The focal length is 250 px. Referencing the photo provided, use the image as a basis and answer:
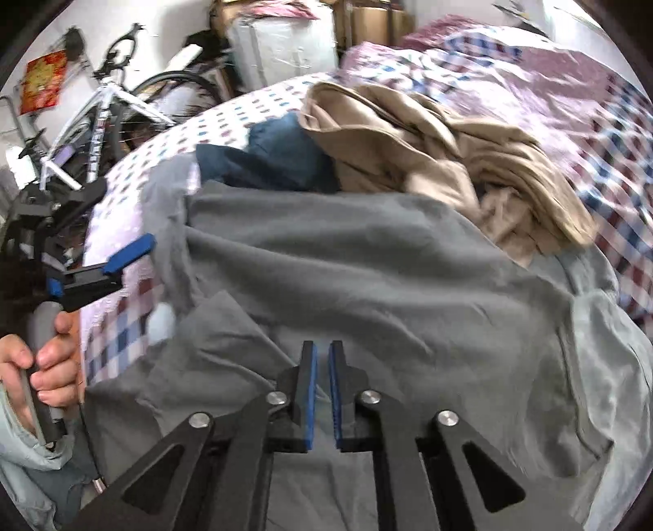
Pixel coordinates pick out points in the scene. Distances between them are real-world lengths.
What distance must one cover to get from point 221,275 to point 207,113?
0.58 meters

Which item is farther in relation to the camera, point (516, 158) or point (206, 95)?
point (206, 95)

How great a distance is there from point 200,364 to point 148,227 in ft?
0.63

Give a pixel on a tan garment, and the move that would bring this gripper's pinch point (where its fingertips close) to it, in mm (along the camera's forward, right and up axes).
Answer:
(440, 147), offset (98, 130, 188)

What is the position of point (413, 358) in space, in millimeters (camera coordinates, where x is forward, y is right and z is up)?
(165, 65, -53)

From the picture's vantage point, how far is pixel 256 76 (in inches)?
30.79

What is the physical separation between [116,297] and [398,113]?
16.07 inches

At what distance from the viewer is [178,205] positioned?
236mm

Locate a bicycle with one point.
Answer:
(110, 106)

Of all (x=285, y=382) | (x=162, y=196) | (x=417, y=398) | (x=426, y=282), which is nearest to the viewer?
(x=285, y=382)

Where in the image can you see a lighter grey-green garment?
[605,367]

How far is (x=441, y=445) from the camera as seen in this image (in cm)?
5.3

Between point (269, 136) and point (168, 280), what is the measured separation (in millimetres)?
171

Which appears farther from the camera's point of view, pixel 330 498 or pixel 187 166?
pixel 187 166

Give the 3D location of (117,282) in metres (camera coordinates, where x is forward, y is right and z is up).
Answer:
(0.185, -0.200, 0.002)

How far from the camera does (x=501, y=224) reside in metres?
0.21

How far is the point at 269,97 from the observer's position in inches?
19.85

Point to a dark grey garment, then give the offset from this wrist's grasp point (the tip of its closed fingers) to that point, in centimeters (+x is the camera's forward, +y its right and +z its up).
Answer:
(367, 277), offset (4.7, 3.1, 4.1)

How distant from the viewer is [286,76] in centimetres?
80.0

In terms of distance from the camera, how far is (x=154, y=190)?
29.1 centimetres

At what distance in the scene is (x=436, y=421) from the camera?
2.38 inches
